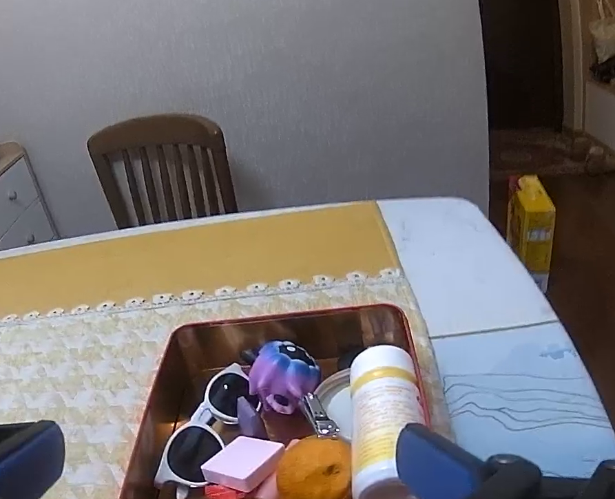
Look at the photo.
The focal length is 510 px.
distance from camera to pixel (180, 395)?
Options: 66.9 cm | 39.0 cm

39.0 cm

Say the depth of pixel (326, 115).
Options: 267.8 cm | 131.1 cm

131.1 cm

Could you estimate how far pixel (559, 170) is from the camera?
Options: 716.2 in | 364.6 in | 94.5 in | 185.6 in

94.5 in

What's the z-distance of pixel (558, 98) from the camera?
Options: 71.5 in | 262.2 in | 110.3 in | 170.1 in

110.3 in

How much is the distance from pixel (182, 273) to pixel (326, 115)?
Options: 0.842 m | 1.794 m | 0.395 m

0.842 m

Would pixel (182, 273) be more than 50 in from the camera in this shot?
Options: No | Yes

No

